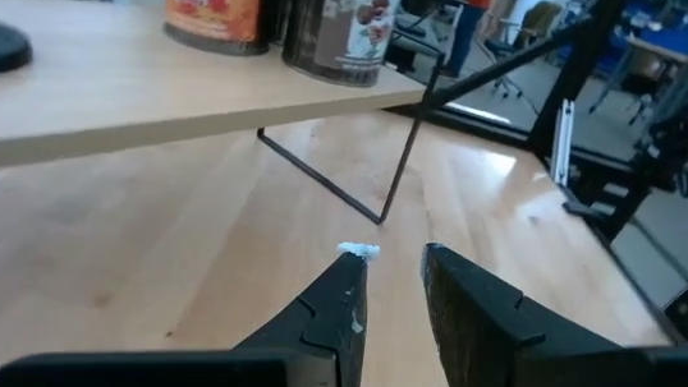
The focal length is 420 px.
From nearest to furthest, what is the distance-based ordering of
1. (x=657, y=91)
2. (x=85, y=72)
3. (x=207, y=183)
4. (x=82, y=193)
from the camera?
1. (x=85, y=72)
2. (x=82, y=193)
3. (x=207, y=183)
4. (x=657, y=91)

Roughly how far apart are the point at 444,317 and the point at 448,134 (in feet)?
2.18

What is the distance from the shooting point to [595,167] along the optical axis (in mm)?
758

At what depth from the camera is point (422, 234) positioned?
432 millimetres

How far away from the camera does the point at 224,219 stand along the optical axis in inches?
14.70

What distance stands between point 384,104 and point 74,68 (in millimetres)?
195

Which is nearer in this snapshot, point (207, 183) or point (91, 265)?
point (91, 265)

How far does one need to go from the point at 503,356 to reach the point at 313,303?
0.03 m

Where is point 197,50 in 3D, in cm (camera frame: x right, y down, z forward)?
(-9.8, -9.6, 27.8)

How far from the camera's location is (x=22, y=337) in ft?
0.78

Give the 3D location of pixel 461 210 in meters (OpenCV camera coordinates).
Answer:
(0.142, 0.020, 0.498)

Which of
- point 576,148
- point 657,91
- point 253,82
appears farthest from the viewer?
point 657,91

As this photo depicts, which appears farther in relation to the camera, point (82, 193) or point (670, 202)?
point (670, 202)

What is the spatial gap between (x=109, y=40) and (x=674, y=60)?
16.074ft

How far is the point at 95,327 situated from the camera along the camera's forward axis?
0.25m

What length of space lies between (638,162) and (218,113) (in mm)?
852

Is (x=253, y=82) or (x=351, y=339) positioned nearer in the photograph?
(x=351, y=339)

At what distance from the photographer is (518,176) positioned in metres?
0.64

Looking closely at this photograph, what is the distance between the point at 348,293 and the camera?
76mm

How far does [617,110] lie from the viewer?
14.508 feet

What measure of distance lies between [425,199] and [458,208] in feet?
0.14

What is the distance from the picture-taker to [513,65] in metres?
0.68

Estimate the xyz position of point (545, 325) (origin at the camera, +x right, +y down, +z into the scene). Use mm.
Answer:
(31, 20, 63)
